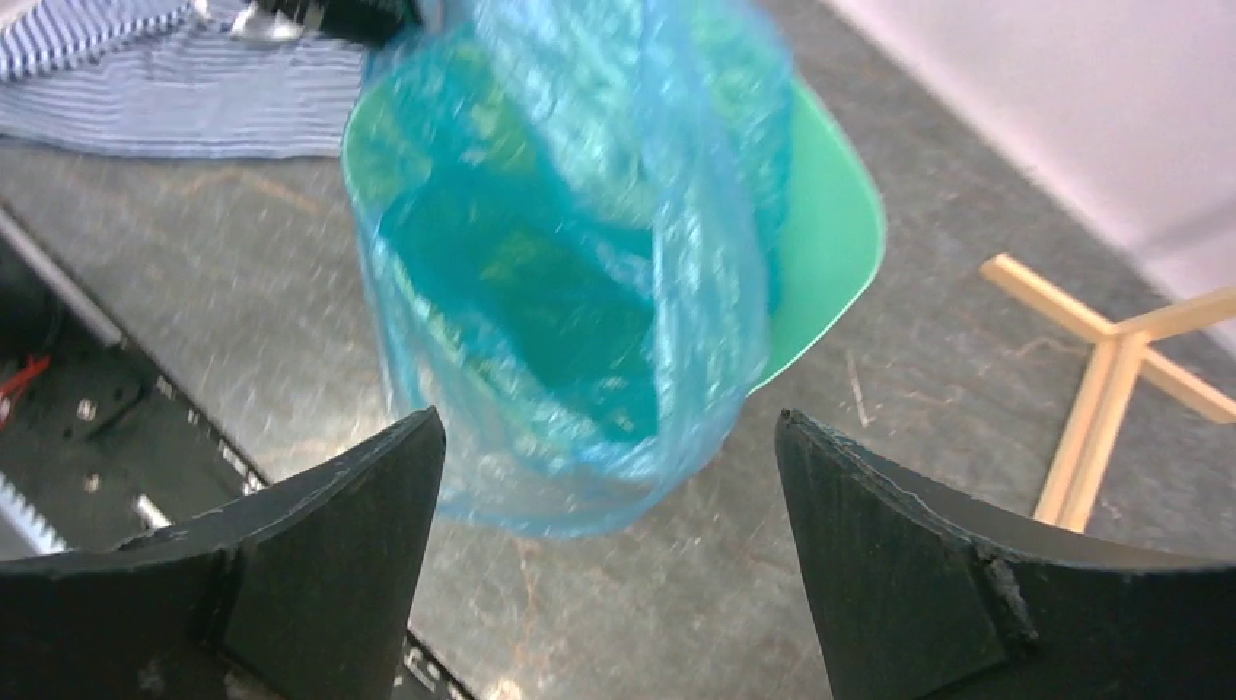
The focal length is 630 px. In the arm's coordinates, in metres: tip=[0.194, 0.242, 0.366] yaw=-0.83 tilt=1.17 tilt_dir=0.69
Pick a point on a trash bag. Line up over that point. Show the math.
Trash bag: at (569, 137)
Where the gripper would land: (578, 463)
Offset right in the picture: about -0.009 m
Offset up in the picture: about 0.123 m
Picture right, in the arm's axes = (cos(yaw), sin(yaw)) = (cos(-0.83), sin(-0.83)) = (0.675, -0.738)
Picture up, in the arm's axes = (-sin(yaw), cos(yaw)) = (0.738, 0.675)
Move = offset right * picture right + offset up * picture up = -0.009 * (0.675, -0.738) + 0.123 * (0.738, 0.675) = (0.085, 0.090) m
New position = tip + move = (0.194, 0.242) + (0.085, 0.090) = (0.279, 0.332) m
Distance to move = sqrt(0.085^2 + 0.090^2) = 0.124 m
Lined up before moving (within 0.02 m)? 0.124 >= 0.02, so no
